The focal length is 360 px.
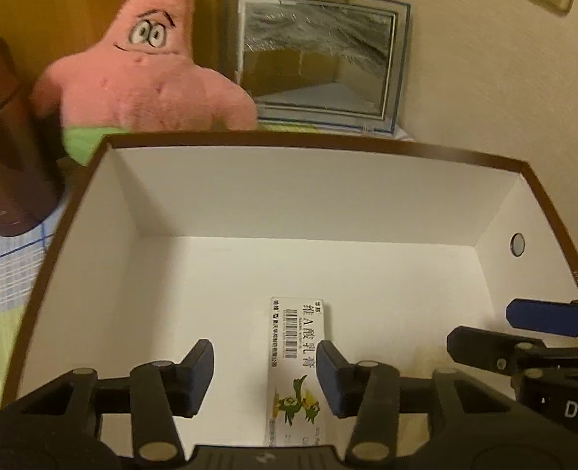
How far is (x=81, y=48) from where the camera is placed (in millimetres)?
311

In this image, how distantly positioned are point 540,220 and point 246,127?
0.956 ft

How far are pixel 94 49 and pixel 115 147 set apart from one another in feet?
0.47

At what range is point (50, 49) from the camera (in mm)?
290

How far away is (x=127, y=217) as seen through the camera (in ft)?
0.92

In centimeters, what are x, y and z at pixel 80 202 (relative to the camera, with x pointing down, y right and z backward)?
(-2.2, -13.0, -20.1)

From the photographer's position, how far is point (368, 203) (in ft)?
0.96

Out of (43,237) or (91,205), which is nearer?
(91,205)

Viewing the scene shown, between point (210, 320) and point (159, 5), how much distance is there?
0.988ft

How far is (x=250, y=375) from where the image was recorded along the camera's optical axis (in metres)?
0.25

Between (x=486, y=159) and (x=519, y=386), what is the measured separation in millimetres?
202

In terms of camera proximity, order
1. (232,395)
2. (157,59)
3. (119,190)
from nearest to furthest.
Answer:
(232,395) < (119,190) < (157,59)

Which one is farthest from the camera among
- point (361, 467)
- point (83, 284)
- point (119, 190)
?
point (119, 190)

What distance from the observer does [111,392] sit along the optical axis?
0.270 ft

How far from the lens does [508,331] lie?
272 mm

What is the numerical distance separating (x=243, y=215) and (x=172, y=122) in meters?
0.11

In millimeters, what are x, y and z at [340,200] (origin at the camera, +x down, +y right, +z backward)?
(-28, 42, -290)

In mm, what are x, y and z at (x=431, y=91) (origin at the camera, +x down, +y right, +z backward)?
(-181, 179, -406)

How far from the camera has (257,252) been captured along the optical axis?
31.8 cm

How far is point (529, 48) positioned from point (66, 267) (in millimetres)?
429

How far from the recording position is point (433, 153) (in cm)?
25.6

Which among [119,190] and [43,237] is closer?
[119,190]

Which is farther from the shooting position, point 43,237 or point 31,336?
point 43,237
